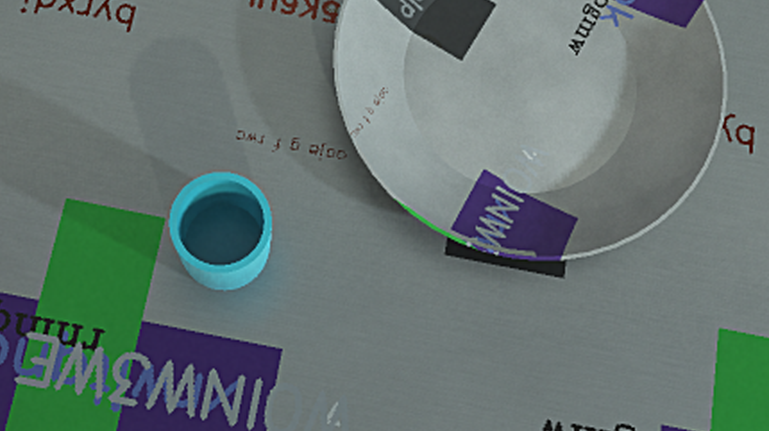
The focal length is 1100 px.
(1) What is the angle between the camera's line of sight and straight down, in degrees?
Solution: 13
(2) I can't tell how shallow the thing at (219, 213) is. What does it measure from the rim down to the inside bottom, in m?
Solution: 0.045
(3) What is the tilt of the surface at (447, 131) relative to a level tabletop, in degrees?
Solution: 0
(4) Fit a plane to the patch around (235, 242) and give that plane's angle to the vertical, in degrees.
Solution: 90
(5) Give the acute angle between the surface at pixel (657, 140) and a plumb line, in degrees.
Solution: 61
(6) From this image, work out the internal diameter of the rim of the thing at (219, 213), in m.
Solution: 0.034
